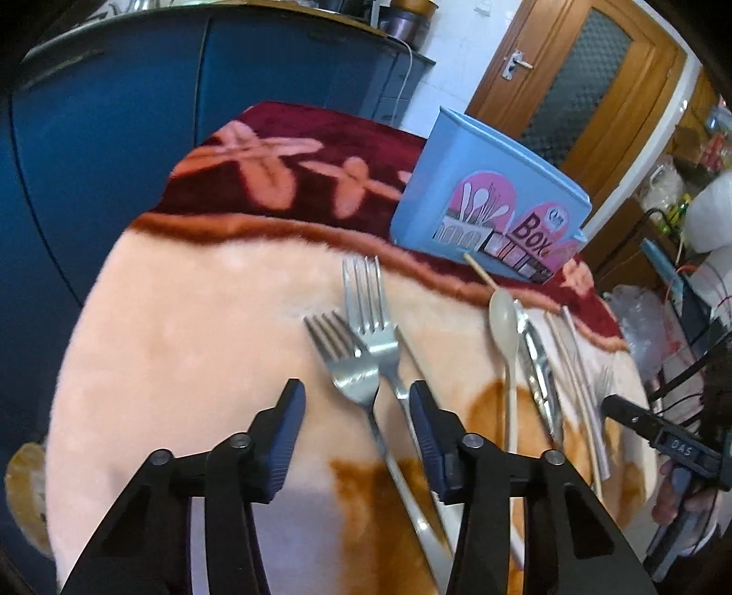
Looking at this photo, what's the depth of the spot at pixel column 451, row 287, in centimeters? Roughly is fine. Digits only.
20
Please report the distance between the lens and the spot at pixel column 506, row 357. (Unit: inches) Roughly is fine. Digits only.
6
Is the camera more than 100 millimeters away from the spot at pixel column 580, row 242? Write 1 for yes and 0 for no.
1
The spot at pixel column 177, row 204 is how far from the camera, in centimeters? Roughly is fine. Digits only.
17
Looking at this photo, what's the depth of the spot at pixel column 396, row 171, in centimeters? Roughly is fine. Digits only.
29
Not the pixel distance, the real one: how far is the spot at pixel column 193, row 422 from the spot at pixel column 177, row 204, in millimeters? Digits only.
162
